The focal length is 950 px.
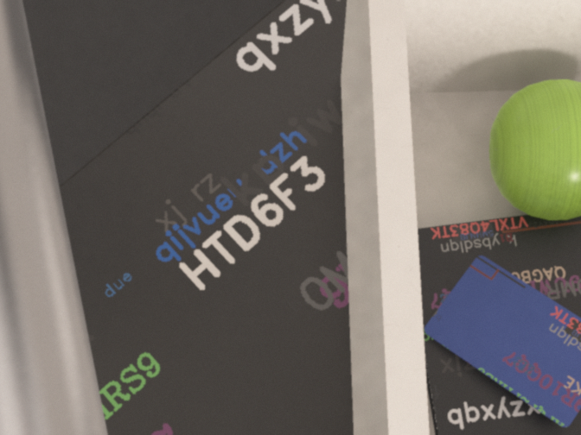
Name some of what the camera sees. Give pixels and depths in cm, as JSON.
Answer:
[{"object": "card", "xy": [523, 340], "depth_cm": 49.5}]

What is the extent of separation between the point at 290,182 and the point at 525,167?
0.14 m

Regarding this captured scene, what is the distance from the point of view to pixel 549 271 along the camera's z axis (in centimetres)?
51.4

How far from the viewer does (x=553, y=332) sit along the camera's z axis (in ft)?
1.63

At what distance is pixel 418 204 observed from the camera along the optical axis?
21.27 inches

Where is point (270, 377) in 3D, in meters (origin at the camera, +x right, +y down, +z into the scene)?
(-0.011, 0.087, 0.517)

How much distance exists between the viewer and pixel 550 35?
494 millimetres

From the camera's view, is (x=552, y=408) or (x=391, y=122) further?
(x=552, y=408)

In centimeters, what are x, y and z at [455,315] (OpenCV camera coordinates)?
(8.7, 5.2, 50.3)

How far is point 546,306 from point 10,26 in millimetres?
330

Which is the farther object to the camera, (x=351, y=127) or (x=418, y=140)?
(x=418, y=140)

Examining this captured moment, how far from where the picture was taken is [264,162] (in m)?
0.55

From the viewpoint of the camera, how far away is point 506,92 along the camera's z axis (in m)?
0.56

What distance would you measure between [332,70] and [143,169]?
12.6 centimetres

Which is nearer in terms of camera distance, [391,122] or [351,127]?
[391,122]

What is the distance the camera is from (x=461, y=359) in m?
0.50

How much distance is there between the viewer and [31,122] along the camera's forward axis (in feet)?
0.84
